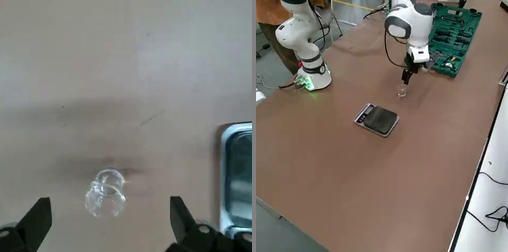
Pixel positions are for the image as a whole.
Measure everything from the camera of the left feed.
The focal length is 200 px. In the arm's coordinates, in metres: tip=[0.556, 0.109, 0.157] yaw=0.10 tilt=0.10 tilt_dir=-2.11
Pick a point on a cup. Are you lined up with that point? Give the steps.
Cup: pixel (106, 193)
Spot straight below the gripper: (123, 144)
Offset right in the image ≈ -0.028 m
Offset up in the image ≈ -0.082 m
Image right, in the arm's axes = (cos(yaw), sin(yaw)) = (cos(0.10), sin(0.10)) = (0.995, 0.100)
Image up, in the arm's axes = (-sin(yaw), cos(yaw)) = (-0.100, 0.995)
Move = offset right * image right + offset up * image up = -0.028 * (0.995, 0.100) + (-0.082) * (-0.100, 0.995) = (-0.020, -0.084) m
Goal = tip + move = (0.556, 0.109) + (-0.020, -0.084) = (0.536, 0.025) m
Length of the move = sqrt((-0.020)^2 + (-0.084)^2) = 0.086 m
Lined up (within 0.02 m)? 0.086 >= 0.02, so no
